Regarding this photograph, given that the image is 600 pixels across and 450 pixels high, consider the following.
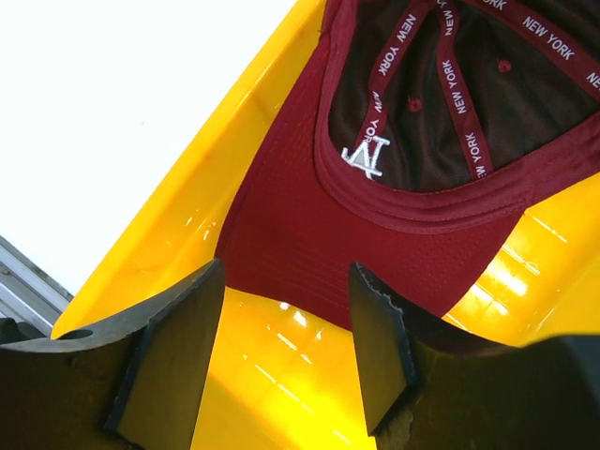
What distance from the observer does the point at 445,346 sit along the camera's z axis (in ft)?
0.23

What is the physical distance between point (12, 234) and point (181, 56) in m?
0.18

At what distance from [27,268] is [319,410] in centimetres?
23.9

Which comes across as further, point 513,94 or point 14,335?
point 14,335

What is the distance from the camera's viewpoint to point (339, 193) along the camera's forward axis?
211mm

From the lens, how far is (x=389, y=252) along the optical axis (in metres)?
0.23

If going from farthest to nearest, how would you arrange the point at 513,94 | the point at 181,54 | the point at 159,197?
the point at 181,54, the point at 513,94, the point at 159,197

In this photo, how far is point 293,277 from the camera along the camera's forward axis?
0.744 ft

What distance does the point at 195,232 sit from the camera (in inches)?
9.96

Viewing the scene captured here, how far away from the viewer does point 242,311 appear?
253 mm

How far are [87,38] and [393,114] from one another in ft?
0.75

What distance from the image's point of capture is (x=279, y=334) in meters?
0.25

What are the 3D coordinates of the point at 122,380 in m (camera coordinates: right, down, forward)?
(-0.032, 0.027, 0.065)

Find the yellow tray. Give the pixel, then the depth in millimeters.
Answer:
(282,376), 251 millimeters

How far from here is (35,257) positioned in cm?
27.2

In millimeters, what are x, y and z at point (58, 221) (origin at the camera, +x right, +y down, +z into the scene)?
(-179, -7, 270)

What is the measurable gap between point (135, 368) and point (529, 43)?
0.28 m

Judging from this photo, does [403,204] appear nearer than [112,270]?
No
